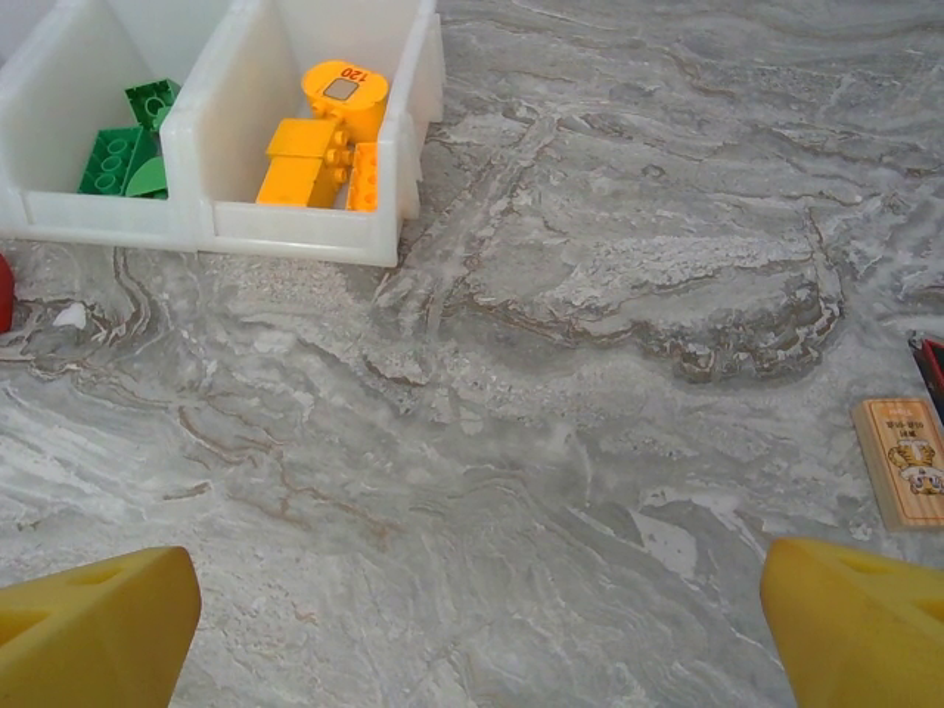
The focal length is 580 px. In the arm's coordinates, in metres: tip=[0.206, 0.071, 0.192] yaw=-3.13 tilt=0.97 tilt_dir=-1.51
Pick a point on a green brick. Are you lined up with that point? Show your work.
Green brick: at (123, 148)
Where the gripper would land if lowered straight down: (511, 642)
Gap right in the picture ≈ -0.247 m
Gap up in the picture ≈ 0.298 m
Picture right, in the arm's axes = (cos(yaw), sin(yaw)) = (cos(-3.13), sin(-3.13)) = (-1.000, -0.012)
Picture up, in the arm's axes = (-sin(yaw), cos(yaw)) = (0.012, -1.000)
Move = gap right × picture right + gap up × picture up = -0.247 × (-1.000, -0.012) + 0.298 × (0.012, -1.000) = (0.251, -0.295) m
Target = tip + move = (0.206, 0.071) + (0.251, -0.295) = (0.457, -0.224) m
Length of the move = √(0.251² + (-0.295)²) = 0.387 m
Lined up (within 0.02 m)? 0.387 ≥ 0.02, so no
